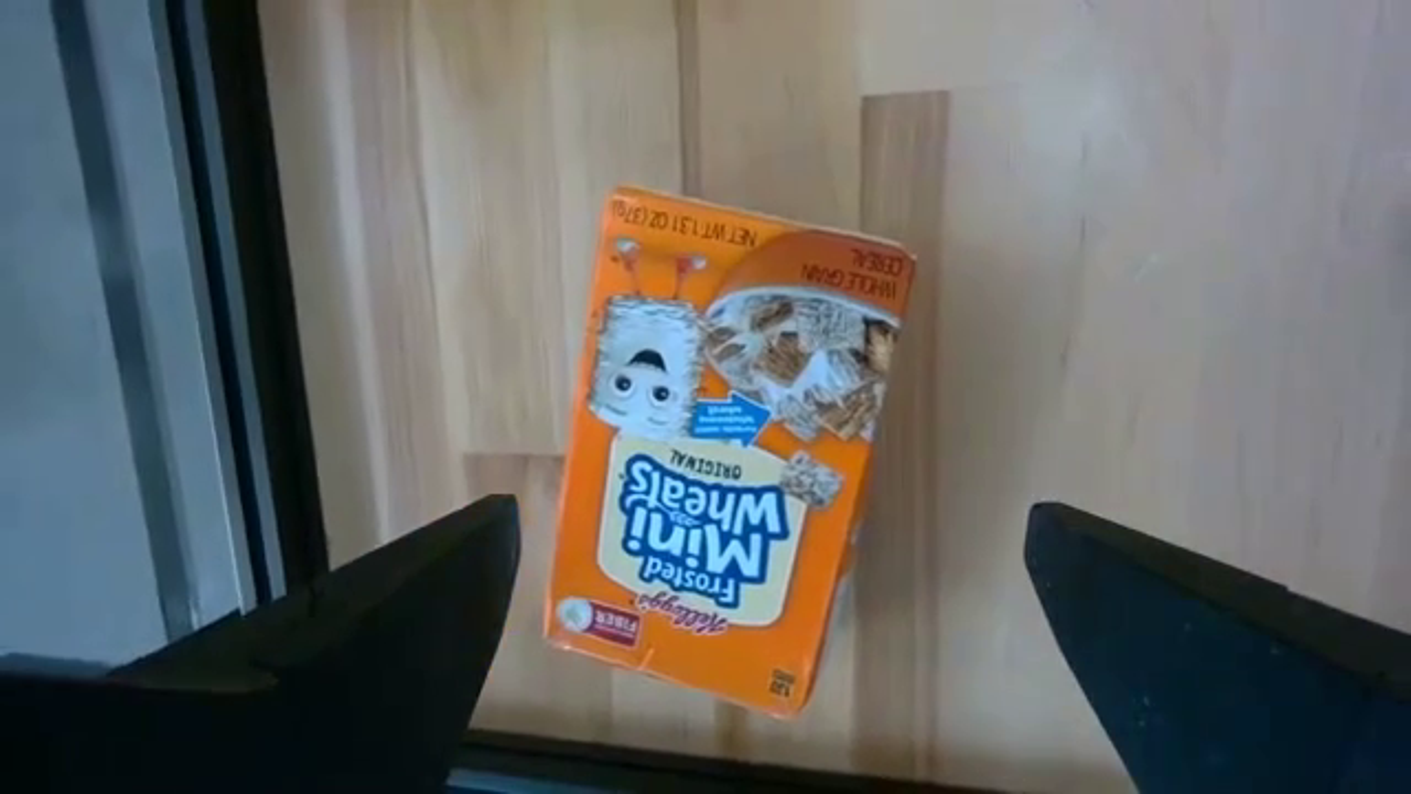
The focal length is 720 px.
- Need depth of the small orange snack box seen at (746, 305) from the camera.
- Approx. 16.4 centimeters.
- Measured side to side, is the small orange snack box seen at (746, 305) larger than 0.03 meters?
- Yes.
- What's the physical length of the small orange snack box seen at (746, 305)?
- Approx. 12.2 centimeters.
